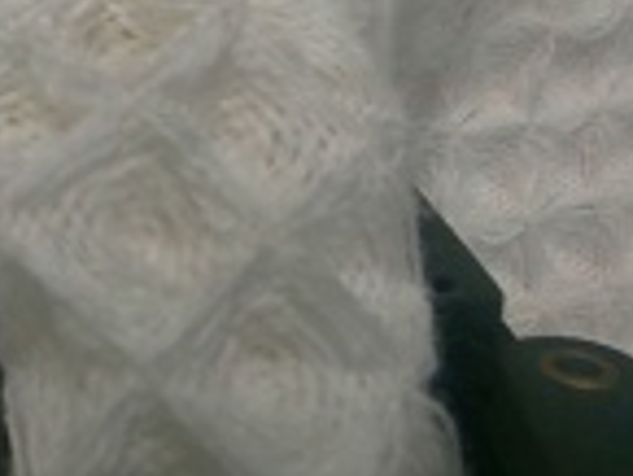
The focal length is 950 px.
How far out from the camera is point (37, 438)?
0.224 feet

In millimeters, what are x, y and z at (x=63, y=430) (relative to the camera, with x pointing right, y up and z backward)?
(-19, -14, -68)

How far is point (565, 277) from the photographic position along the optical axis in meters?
0.115

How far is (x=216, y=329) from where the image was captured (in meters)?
0.068

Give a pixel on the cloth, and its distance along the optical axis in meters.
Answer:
(207, 286), 0.069 meters

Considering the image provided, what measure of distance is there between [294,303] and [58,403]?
0.75 inches

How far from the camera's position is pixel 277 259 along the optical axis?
70 mm

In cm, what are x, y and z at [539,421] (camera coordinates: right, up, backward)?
(1.6, -1.4, -7.4)

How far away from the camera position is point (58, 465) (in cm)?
6.7

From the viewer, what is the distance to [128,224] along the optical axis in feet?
0.231

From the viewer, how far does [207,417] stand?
0.067 metres

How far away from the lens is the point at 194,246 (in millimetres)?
70
